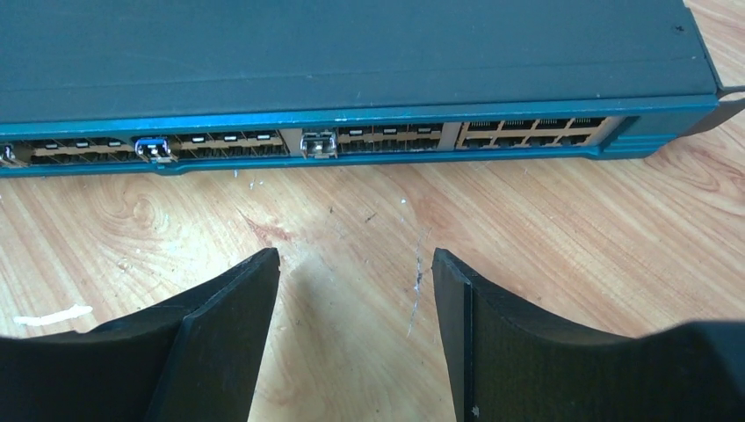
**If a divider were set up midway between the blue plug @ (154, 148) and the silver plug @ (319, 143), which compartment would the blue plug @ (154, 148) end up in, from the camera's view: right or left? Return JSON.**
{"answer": "left"}

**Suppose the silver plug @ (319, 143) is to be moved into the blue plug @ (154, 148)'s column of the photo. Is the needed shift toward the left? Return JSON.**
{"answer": "yes"}

